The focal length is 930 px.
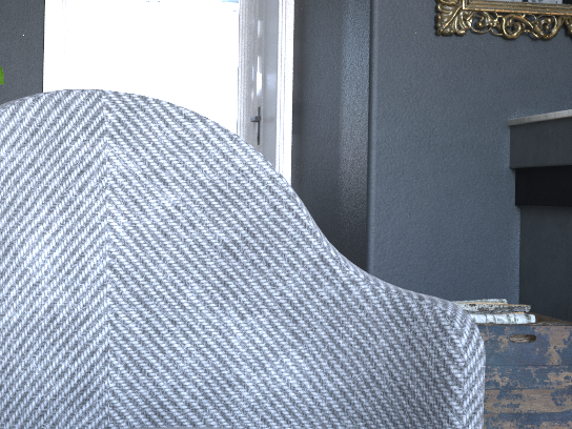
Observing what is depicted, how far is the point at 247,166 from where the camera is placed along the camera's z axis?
1.14m

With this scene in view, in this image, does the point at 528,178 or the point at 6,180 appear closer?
the point at 6,180

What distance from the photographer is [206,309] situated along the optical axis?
1.13 meters

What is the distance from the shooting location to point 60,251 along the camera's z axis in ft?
3.50

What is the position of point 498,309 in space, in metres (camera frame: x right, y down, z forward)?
(0.66, 0.30, 3.02)

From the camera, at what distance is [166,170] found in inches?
44.9

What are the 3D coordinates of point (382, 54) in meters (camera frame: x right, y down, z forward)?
(0.33, -0.56, 3.26)

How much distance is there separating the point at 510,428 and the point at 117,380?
6.23ft

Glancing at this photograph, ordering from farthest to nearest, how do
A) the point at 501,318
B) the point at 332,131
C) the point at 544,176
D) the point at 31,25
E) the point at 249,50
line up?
1. the point at 249,50
2. the point at 31,25
3. the point at 332,131
4. the point at 544,176
5. the point at 501,318

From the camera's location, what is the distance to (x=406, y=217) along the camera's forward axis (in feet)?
10.8

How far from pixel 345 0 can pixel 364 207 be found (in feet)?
2.71

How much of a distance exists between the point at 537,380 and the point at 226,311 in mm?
1853

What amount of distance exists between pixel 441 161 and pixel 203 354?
2.31 metres

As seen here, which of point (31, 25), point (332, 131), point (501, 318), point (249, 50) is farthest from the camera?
point (249, 50)

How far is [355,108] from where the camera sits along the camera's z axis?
341 cm

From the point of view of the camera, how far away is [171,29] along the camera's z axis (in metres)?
8.74

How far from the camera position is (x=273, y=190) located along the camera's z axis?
1.13 metres

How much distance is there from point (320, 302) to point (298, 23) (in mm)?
3272

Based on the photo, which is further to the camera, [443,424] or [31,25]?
[31,25]

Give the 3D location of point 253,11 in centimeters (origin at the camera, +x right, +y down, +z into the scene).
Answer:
(-18, -114, 521)

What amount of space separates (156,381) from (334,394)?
0.21 meters

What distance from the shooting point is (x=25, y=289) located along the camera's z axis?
103cm
